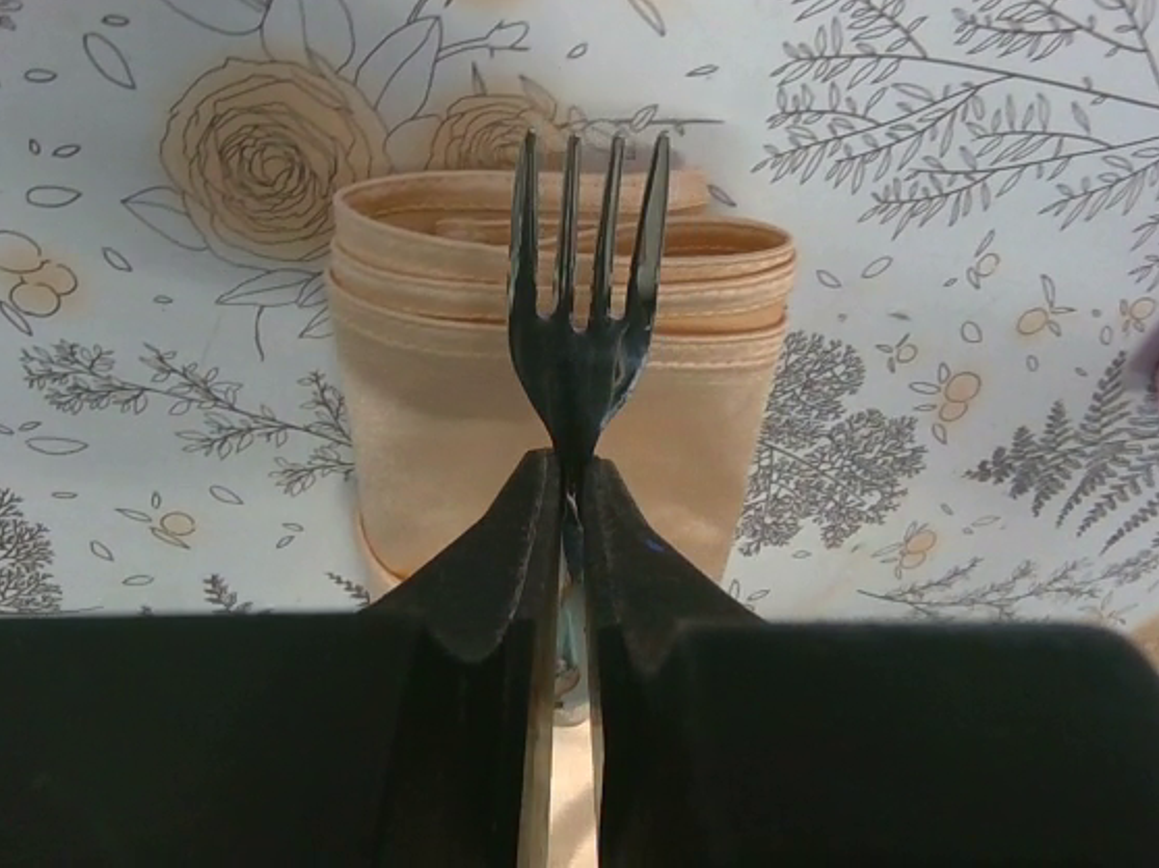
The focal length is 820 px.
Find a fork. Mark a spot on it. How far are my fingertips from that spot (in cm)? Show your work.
Where the fingertips would meet: at (570, 475), depth ≈ 14.9 cm
Fork: at (578, 370), depth ≈ 14.3 cm
Forward = object depth - fingertip depth = 14.3 - 14.9 = -0.6 cm
Right of the fingertips ≈ 0.1 cm
Down from the fingertips ≈ -1.9 cm
Distance = √(forward² + right² + down²) = √((-0.6)² + 0.1² + (-1.9)²) = 2.0 cm
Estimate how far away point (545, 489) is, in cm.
12.5
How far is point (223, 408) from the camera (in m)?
0.177
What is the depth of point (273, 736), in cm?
3.1
